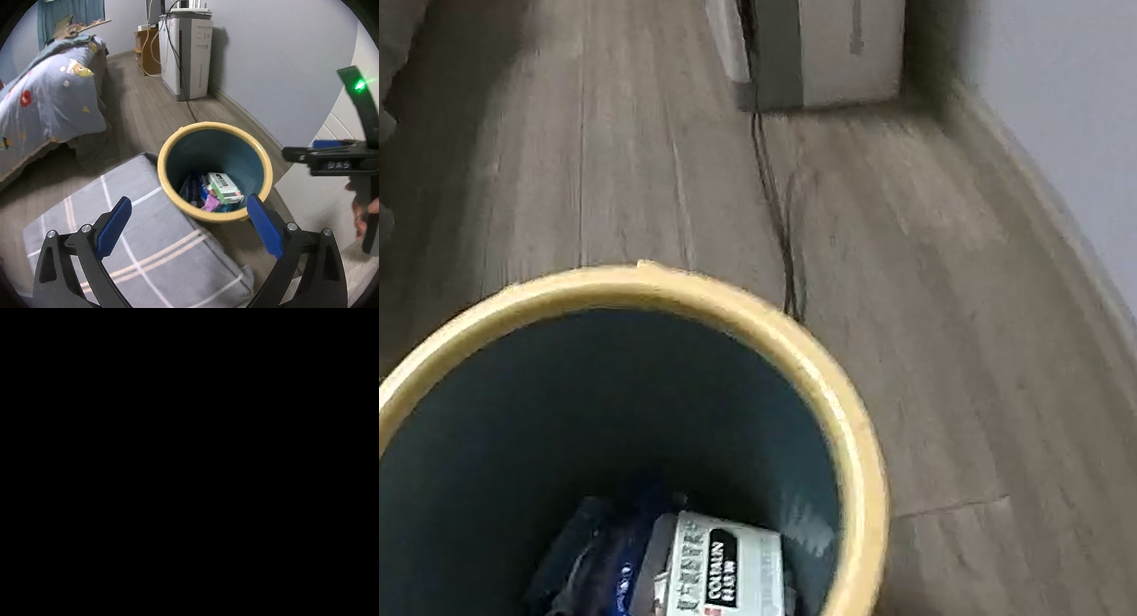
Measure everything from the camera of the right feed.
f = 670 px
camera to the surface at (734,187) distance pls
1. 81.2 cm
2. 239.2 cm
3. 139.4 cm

1

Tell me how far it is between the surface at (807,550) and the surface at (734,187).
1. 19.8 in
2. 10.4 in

1

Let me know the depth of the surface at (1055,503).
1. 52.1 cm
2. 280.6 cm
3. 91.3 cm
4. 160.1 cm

1

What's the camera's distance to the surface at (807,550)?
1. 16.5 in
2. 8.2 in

1

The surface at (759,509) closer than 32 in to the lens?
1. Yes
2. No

1

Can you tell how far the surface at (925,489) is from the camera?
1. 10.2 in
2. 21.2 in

2

